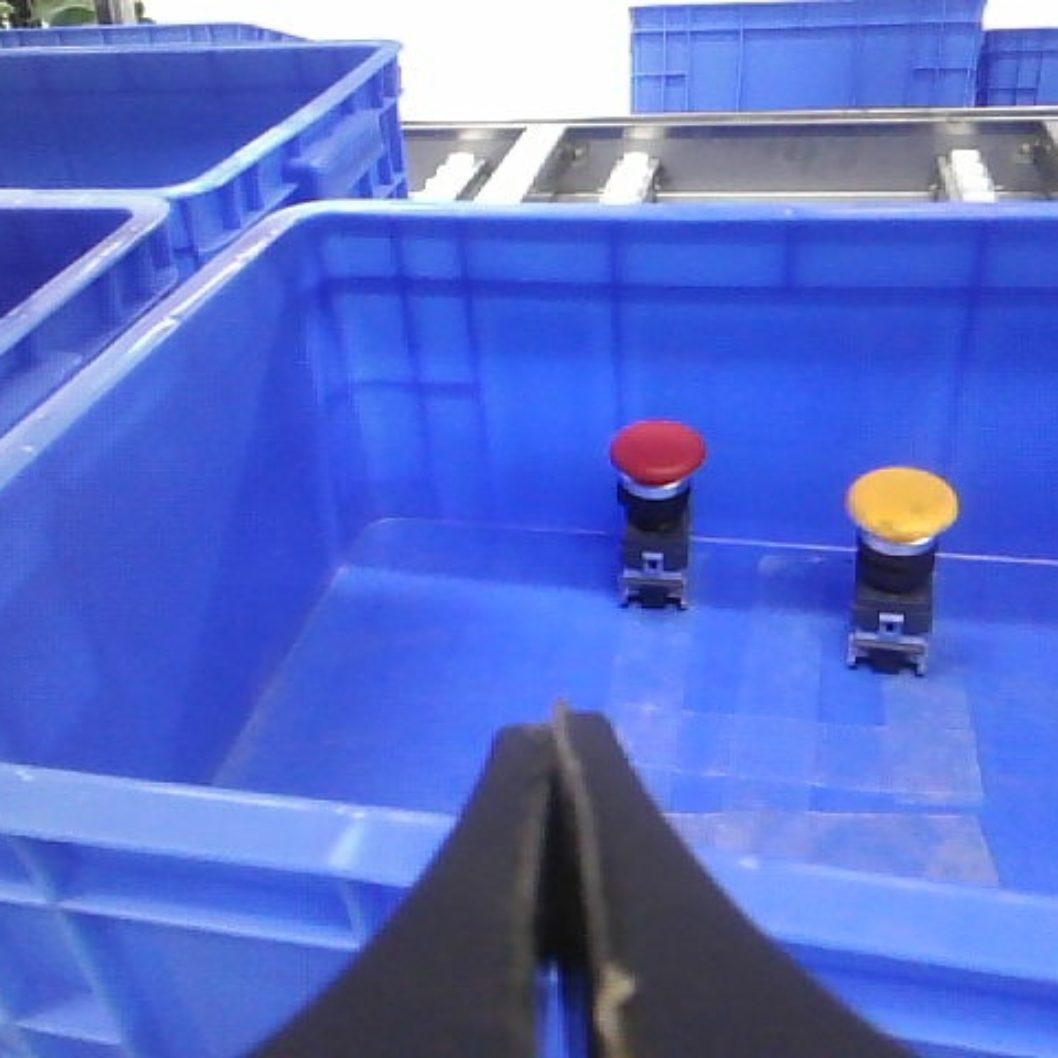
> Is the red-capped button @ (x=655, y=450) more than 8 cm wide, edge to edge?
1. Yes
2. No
2.
